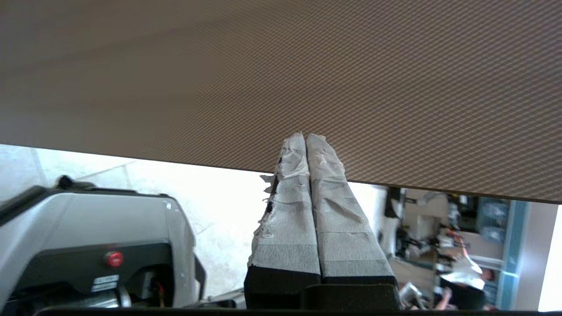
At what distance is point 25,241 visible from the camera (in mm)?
423

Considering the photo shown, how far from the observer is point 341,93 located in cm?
12.6

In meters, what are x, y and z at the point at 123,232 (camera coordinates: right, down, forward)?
(-0.302, 0.138, 0.547)

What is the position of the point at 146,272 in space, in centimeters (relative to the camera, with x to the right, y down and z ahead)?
(-30.8, 25.7, 65.8)

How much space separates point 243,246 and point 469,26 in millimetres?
1303

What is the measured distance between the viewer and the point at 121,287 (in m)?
0.598

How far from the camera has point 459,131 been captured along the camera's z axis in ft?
0.363

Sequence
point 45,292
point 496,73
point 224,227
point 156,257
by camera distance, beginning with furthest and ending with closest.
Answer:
point 224,227 > point 156,257 > point 45,292 > point 496,73

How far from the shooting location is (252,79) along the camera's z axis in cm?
14.2

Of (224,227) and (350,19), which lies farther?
(224,227)

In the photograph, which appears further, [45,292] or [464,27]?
[45,292]

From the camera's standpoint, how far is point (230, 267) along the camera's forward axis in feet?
4.018

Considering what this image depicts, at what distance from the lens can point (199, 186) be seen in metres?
1.076

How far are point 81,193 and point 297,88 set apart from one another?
503mm

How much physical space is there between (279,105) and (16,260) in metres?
0.506

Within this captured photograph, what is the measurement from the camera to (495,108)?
105 mm

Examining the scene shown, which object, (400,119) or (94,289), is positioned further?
(94,289)

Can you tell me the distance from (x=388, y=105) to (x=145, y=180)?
35.11 inches

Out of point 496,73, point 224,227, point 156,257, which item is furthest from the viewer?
point 224,227

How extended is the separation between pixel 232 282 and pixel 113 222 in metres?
0.819

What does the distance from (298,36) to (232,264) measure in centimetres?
123.9

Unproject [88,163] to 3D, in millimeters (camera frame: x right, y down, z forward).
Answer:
(-497, 5, 738)

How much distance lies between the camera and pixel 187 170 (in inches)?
40.45
